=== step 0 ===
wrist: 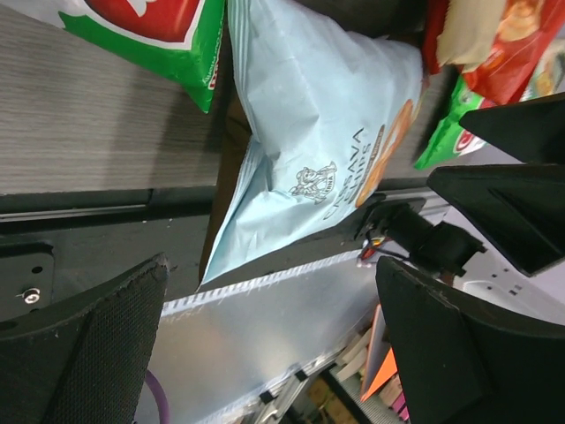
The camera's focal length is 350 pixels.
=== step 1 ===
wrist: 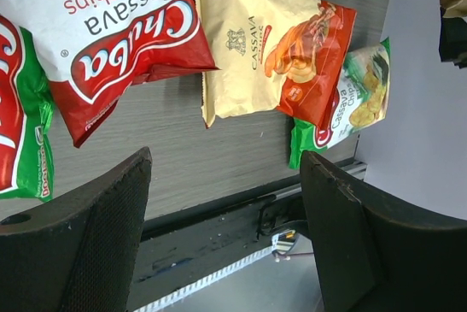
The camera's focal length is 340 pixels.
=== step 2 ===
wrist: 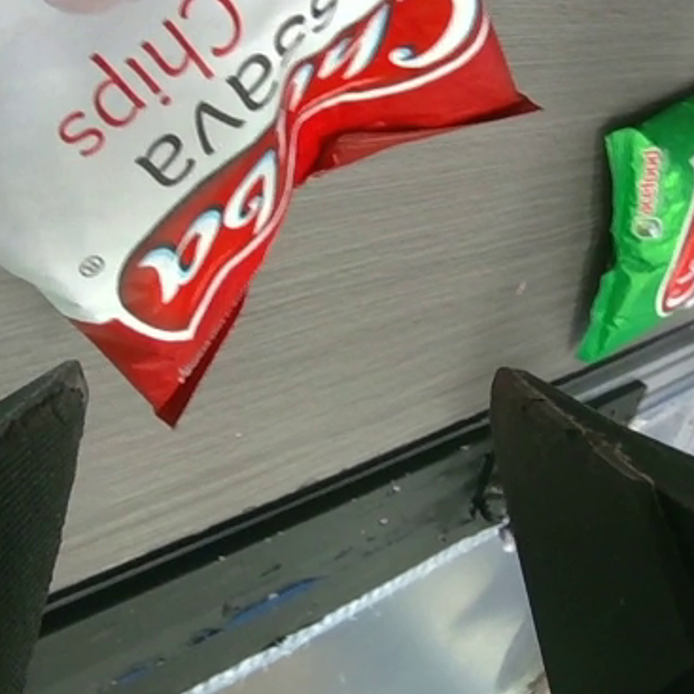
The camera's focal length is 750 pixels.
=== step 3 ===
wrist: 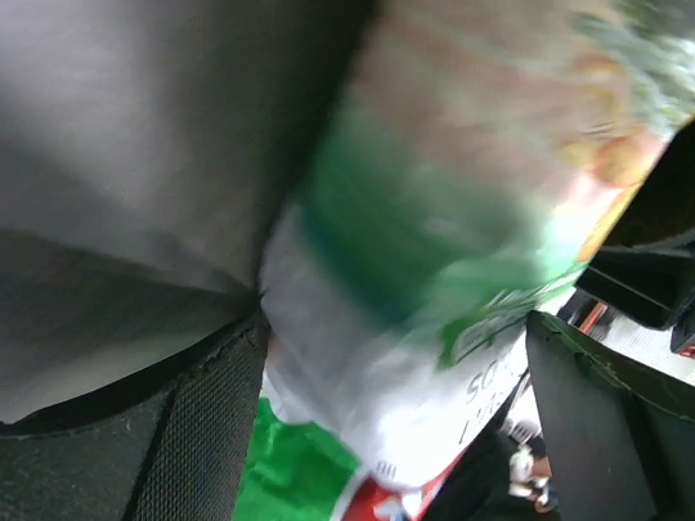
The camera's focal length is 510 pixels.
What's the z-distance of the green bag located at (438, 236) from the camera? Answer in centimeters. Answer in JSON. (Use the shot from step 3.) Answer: {"value_cm": 10.6}
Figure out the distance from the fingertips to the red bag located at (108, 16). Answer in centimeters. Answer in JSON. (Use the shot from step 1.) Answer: {"value_cm": 16.5}
